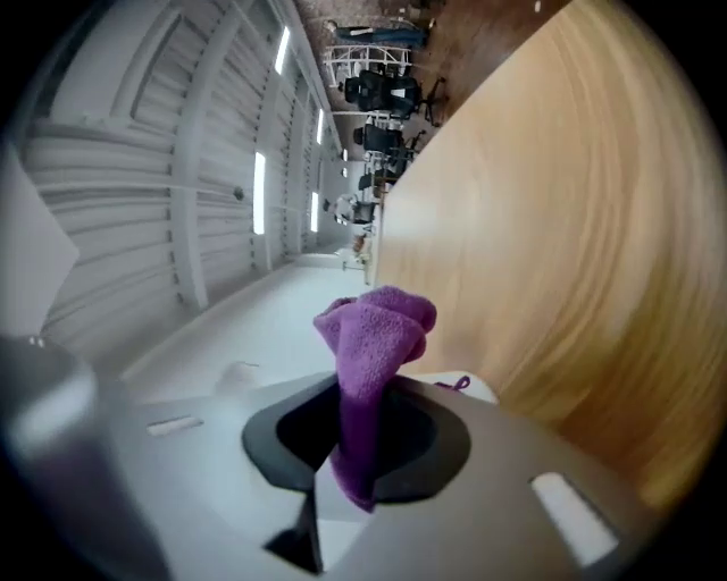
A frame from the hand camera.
The spot at [410, 350] vs the spot at [435, 406]: is the first one nearer the camera?
No.

camera to the cloth near [375, 325] distance pls
(Unit: centimeters) Number only.
8.9

The spot at [348, 412] is how far from the cloth near [375, 325]? (Unit: centimeters) Number only.
4.9

Find the distance between the spot at [348, 415] and the camera. (Unit: centimeters) Number only.
7.7

Say the depth of the spot at [336, 317]. (Unit: centimeters) Number only.
10.1

What is the distance between the spot at [336, 317] and the spot at [410, 350], measured point to point? (Unit: centimeters) Number only.
4.6

Tell me the distance between the camera and the spot at [402, 321]. (Unit: centimeters) Number only.
8.9

How much is the distance from the spot at [402, 321] to the spot at [435, 406]? (Unit: centimeters) Number only.
4.4

